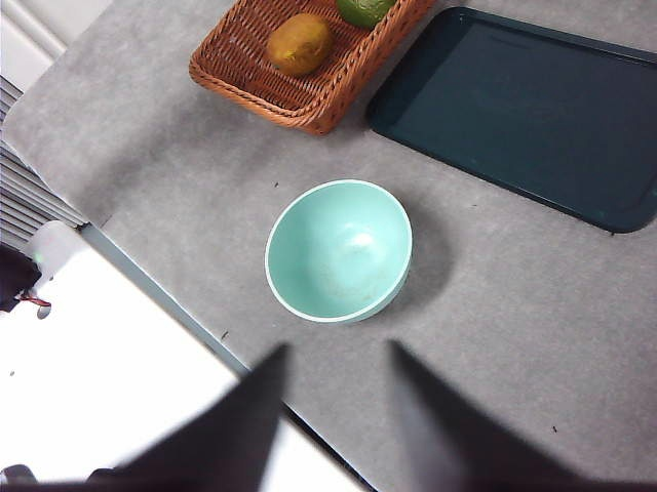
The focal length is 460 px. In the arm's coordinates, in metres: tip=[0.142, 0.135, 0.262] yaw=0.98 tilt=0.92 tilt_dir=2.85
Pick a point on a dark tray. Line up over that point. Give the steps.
Dark tray: pixel (541, 112)
Spot straight below the gripper: (459, 443)
Error right in the image ≈ 0.102 m
Error up in the image ≈ 0.262 m
Image right, in the arm's axes = (cos(yaw), sin(yaw)) = (cos(0.98), sin(0.98)) = (0.557, 0.830)
Image up, in the arm's axes = (-sin(yaw), cos(yaw)) = (-0.830, 0.557)
Move = error right · image right + error up · image up = 0.102 · (0.557, 0.830) + 0.262 · (-0.830, 0.557) = (-0.161, 0.231) m
New position = tip + move = (0.142, 0.135) + (-0.161, 0.231) = (-0.019, 0.366) m
Length of the move = √((-0.161)² + 0.231²) = 0.282 m
Already lined up (within 0.02 m)? 0.282 ≥ 0.02, so no
